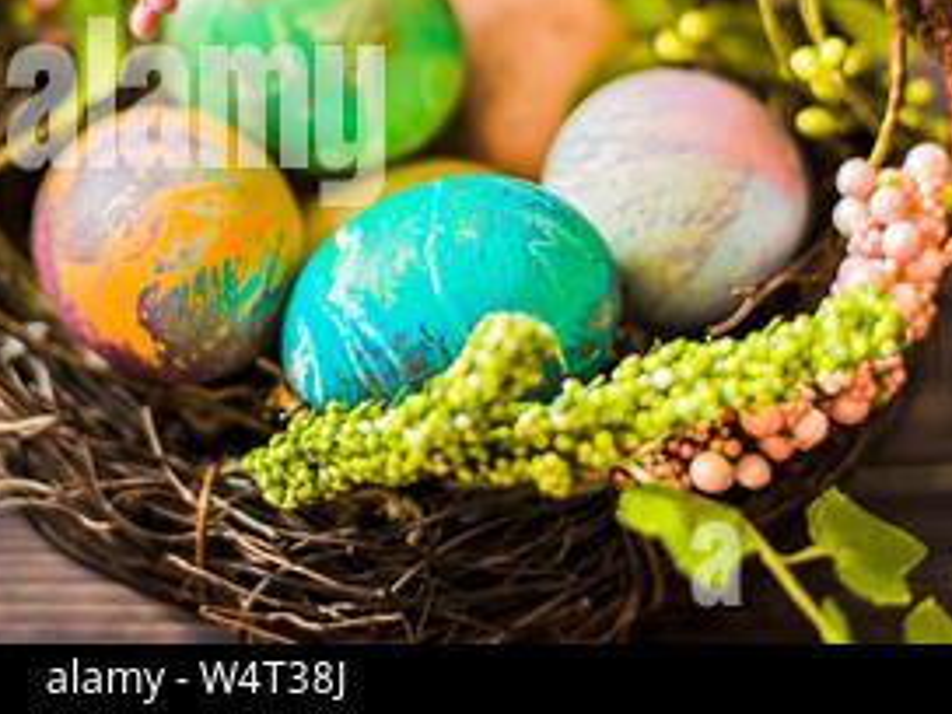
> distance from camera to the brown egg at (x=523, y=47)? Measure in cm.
roughly 41 centimeters
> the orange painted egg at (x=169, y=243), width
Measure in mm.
roughly 44 millimeters
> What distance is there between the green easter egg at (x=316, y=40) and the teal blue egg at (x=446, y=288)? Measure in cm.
roughly 6 centimeters
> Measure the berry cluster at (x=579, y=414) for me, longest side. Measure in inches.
roughly 4 inches
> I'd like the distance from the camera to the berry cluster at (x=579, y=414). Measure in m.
roughly 0.32 meters
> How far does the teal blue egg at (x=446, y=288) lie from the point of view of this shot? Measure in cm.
roughly 35 centimeters
